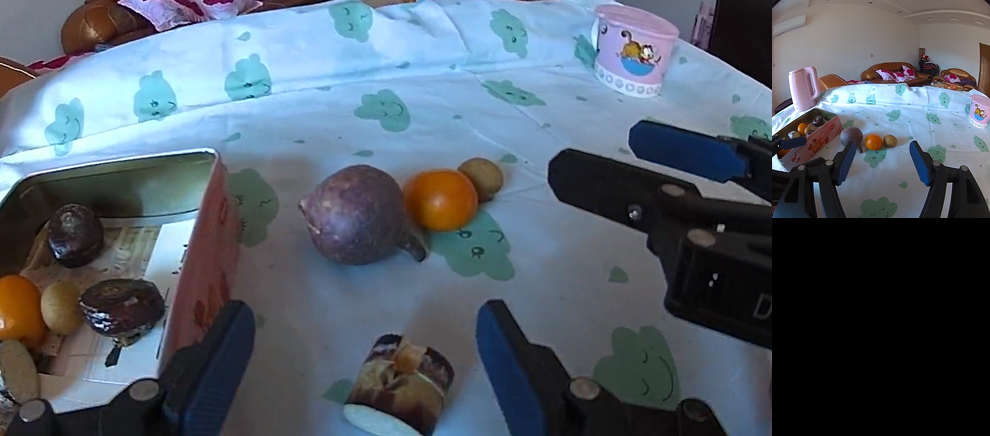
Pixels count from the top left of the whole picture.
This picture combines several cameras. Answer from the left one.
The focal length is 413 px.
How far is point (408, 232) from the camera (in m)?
0.202
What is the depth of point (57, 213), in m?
0.196
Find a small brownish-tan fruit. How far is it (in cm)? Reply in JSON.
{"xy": [482, 177], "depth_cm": 22.7}
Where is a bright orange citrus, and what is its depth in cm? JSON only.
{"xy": [440, 198], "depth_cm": 20.6}
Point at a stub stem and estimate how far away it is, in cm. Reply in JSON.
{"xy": [416, 249], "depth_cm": 20.2}
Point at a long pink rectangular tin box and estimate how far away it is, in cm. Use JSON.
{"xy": [204, 253], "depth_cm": 15.9}
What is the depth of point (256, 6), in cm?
240.9
